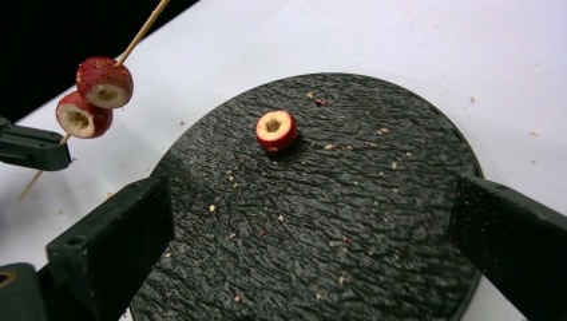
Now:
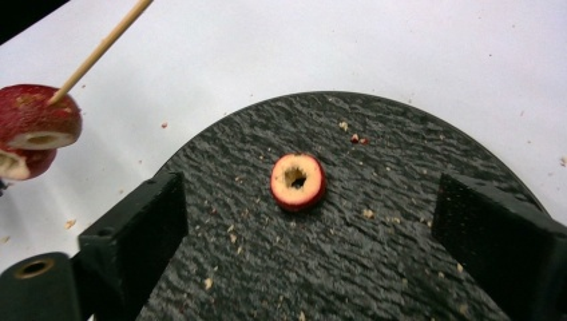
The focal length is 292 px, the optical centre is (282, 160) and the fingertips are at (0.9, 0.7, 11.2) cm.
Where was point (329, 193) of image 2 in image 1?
[301, 140]
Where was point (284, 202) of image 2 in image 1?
[265, 140]
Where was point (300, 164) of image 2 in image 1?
[276, 116]
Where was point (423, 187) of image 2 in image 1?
[368, 123]
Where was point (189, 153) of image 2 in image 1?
[198, 127]
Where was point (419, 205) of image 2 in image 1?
[366, 135]
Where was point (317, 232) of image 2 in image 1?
[293, 165]
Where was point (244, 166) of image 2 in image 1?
[238, 131]
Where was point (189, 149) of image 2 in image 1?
[198, 124]
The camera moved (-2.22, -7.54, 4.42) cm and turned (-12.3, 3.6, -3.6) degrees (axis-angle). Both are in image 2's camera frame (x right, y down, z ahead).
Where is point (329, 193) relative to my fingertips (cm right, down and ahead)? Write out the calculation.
In image 1: (301, 140)
Lens distortion: small
Corrected for the turn = (301, 140) rotated by (12.3, -3.6, 3.6) degrees = (286, 76)
Shift in y = 76 − 193 = -117 px
Pixels from centre = 76 − 160 = -84 px
Depth = (focal length × move down − pixels from centre × move ahead) / shift = (292 × (-7.54) − (-84) × 4.42) / (-117) = (-2201.68 − (-371.28)) / (-117) = -1830.4 / (-117) = 15.6 cm
Right of the camera = (x − centre x) × depth / focal length = (329 − 282) × 15.6 / 292 = 2.5 cm
Down from the camera = (y − centre y) × depth / focal length = (193 − 160) × 15.6 / 292 = 1.8 cm
Offset = (right, down, depth) − fingertips = (2.5, 1.8, 15.6) − (0.9, 0.7, 11.2) = (1.6, 1.1, 4.4) cm
Between the fingers? no
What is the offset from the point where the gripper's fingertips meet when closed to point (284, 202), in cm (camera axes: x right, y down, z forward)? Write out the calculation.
In image 1: (265, 140)
Lens distortion: small
Corrected for the turn = (265, 140) rotated by (12.3, -3.6, 3.6) degrees = (249, 73)
Shift in y = 73 − 202 = -129 px
Pixels from centre = 73 − 160 = -87 px
Depth = (focal length × move down − pixels from centre × move ahead) / shift = (292 × (-7.54) − (-87) × 4.42) / (-129) = (-2201.68 − (-384.54)) / (-129) = -1817.14 / (-129) = 14.1 cm
Right of the camera = (x − centre x) × depth / focal length = (284 − 282) × 14.1 / 292 = 0.1 cm
Down from the camera = (y − centre y) × depth / focal length = (202 − 160) × 14.1 / 292 = 2.0 cm
Offset = (right, down, depth) − fingertips = (0.1, 2.0, 14.1) − (0.9, 0.7, 11.2) = (-0.8, 1.3, 2.9) cm
Between the fingers? no
